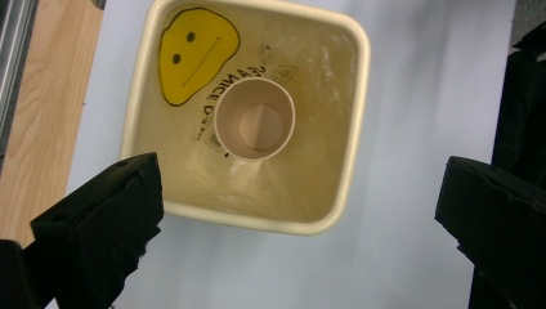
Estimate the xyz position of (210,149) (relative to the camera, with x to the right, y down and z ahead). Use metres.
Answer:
(-0.068, -0.005, 0.302)

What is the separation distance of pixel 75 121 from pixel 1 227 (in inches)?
6.14

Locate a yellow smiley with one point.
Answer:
(193,54)

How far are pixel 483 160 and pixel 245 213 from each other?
31.6cm

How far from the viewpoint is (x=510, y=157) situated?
1.088 feet

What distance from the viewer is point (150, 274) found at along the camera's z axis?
330 mm

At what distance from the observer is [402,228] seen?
336mm

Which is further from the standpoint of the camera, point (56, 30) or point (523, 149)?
point (56, 30)

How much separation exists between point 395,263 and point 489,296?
0.13 meters

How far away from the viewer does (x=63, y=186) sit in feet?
1.12

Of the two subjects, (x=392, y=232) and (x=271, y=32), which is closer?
(x=271, y=32)

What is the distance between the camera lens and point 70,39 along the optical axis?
35.9 cm

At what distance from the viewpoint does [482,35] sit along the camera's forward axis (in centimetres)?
34.7

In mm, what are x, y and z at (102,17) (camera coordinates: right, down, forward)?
(-211, -170, 343)

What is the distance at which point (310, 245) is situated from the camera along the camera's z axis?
0.33 m

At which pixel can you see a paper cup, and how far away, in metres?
(254, 126), 0.328 metres

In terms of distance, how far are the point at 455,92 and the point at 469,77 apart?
26mm

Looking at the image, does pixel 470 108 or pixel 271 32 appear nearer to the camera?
pixel 271 32

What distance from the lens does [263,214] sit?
0.670 feet
